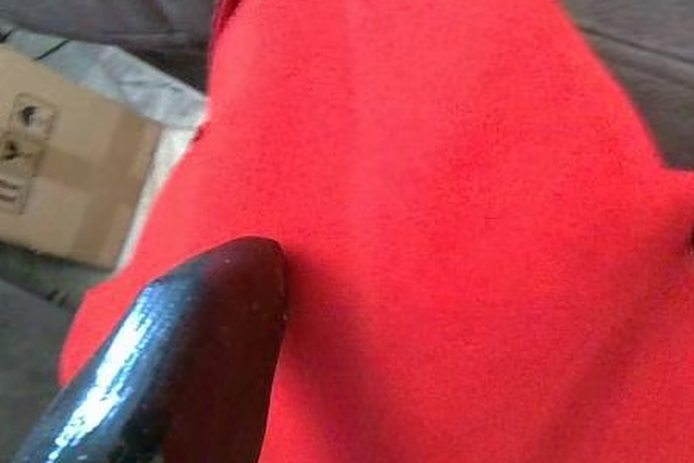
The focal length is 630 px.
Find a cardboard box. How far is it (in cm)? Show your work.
Position in the image: (53, 159)
Endpoints: (25, 245), (77, 85)
Size in the image = sqrt((77 - 25)^2 + (245 - 85)^2) = 168 px
True size: about 22.9 cm
Depth = focal length * true size / size in the image = 630 * 22.9 / 168 = 85.9 cm
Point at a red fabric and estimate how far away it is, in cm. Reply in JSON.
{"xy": [516, 415], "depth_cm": 9.7}
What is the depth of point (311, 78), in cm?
10.4
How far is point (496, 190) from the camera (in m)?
0.096
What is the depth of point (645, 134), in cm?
9.8
